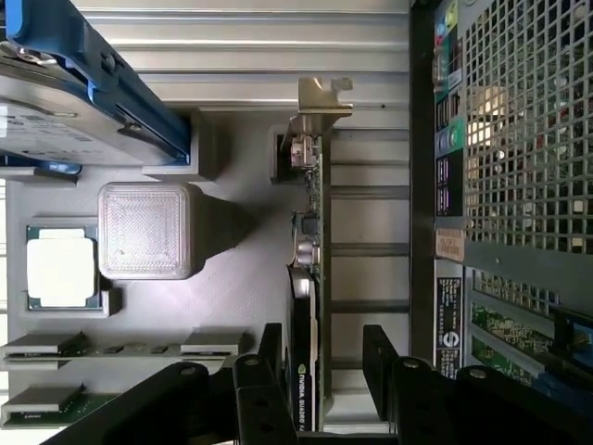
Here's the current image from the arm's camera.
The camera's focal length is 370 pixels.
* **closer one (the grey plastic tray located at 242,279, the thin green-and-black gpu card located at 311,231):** The thin green-and-black gpu card
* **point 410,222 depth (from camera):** 0.24 meters
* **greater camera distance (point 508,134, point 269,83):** Point 269,83
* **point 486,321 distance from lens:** 0.23 meters
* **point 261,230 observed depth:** 0.25 meters
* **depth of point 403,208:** 0.25 meters
